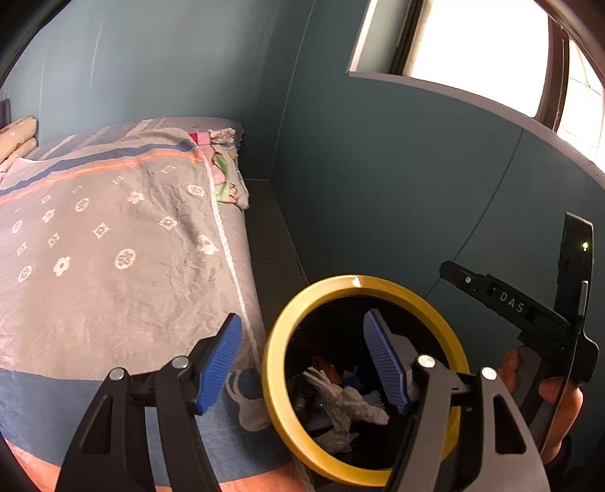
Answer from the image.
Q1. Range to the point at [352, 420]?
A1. Roughly 31.0 centimeters from the viewpoint.

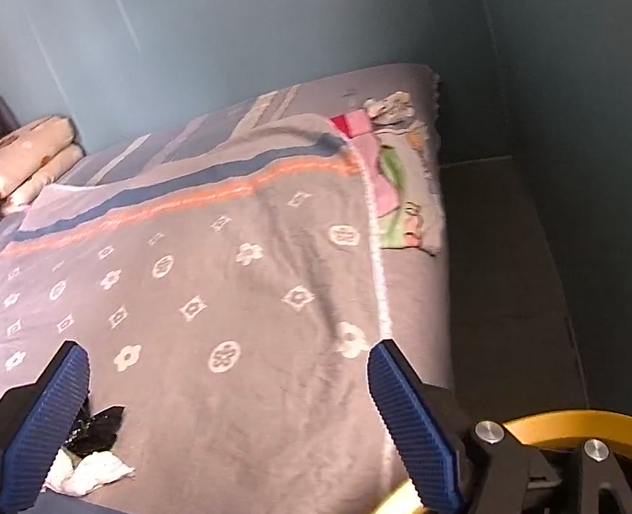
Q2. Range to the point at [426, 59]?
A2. Roughly 143.9 centimeters from the viewpoint.

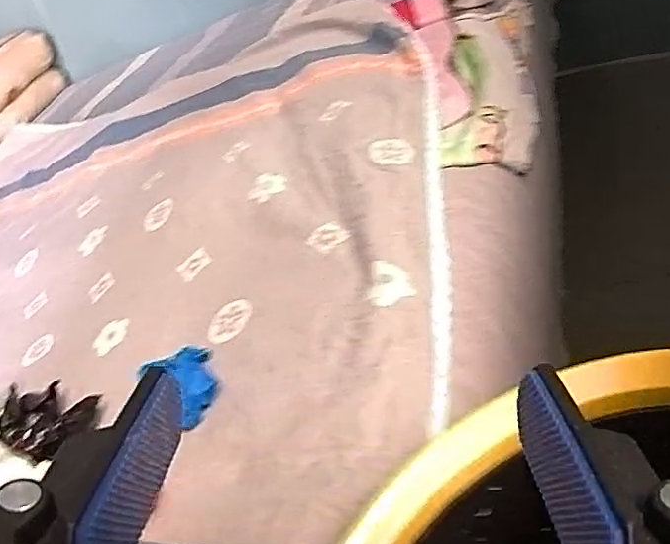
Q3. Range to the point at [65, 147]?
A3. Roughly 113.9 centimeters from the viewpoint.

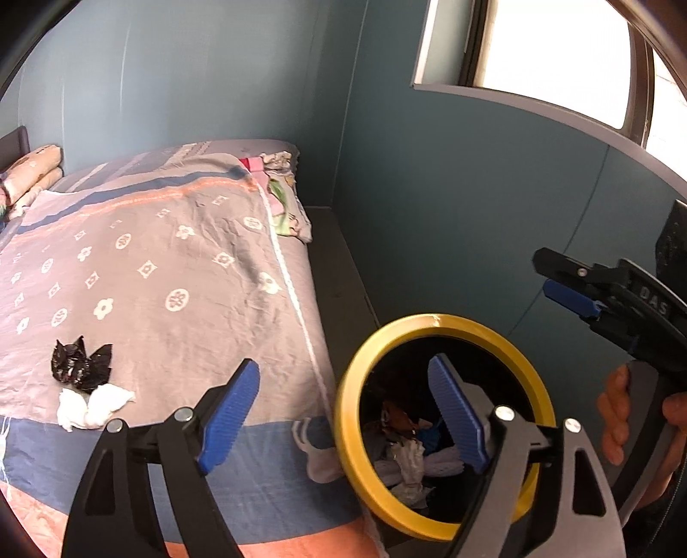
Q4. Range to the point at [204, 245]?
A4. Roughly 45.9 centimeters from the viewpoint.

